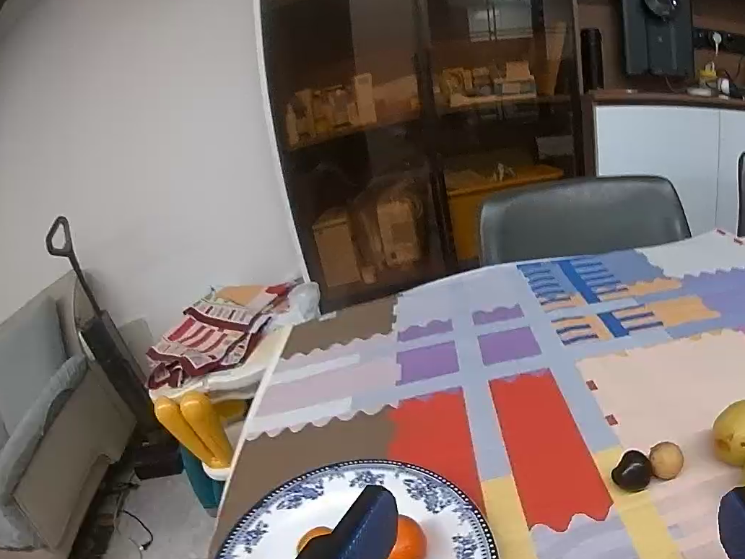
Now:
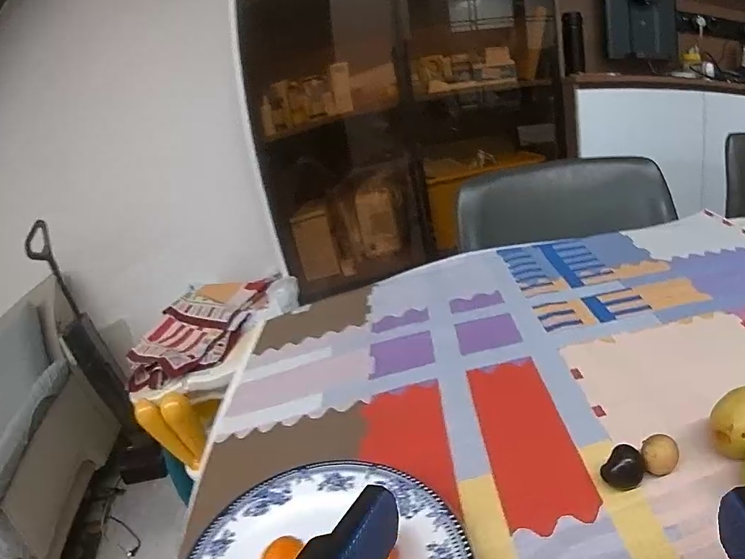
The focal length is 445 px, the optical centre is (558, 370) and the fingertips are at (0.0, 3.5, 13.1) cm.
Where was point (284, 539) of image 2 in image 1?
[317, 530]
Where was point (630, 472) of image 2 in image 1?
[638, 475]
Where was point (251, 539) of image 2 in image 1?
[284, 531]
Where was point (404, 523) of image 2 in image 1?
[431, 518]
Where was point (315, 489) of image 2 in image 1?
[346, 485]
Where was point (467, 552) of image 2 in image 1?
[489, 543]
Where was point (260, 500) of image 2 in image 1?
[293, 494]
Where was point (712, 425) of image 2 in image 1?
[715, 434]
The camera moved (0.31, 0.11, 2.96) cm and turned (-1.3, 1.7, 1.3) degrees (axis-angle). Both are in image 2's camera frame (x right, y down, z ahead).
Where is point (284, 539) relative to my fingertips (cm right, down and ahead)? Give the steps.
In image 1: (317, 530)
Lens distortion: too large to triangulate
Estimated depth ≈ 21.8 cm
Right of the camera ≈ -16.6 cm
Down from the camera ≈ 10.2 cm
Offset = (right, down, depth) − fingertips = (-16.6, 10.2, 21.8) − (0.0, 3.5, 13.1) = (-16.6, 6.7, 8.7) cm
If I closed now, would that point be between the fingertips? no
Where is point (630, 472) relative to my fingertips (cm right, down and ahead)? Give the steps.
In image 1: (638, 475)
Lens distortion: too large to triangulate
Estimated depth ≈ 26.8 cm
Right of the camera ≈ 4.4 cm
Down from the camera ≈ 6.3 cm
Offset = (right, down, depth) − fingertips = (4.4, 6.3, 26.8) − (0.0, 3.5, 13.1) = (4.4, 2.8, 13.7) cm
If I closed now, would that point be between the fingertips? no
